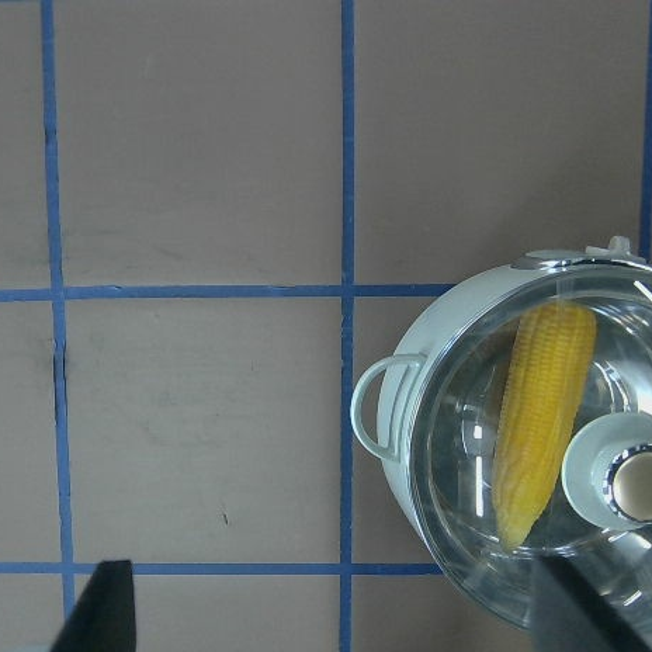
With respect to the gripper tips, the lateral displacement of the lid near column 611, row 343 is 0.233 metres to the right.
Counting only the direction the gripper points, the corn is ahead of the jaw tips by 0.288 metres.
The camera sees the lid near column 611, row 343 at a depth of 0.476 metres.
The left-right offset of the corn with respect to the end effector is 0.176 metres to the right.
